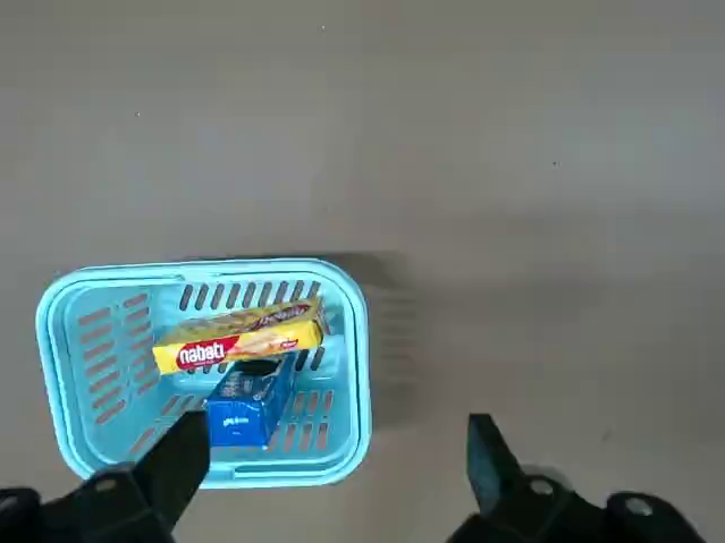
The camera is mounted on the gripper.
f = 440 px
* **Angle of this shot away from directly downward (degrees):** 10
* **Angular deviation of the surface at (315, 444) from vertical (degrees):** 5
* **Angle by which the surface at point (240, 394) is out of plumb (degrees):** 3
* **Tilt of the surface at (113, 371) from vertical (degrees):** 5
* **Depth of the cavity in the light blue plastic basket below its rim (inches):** 6.9
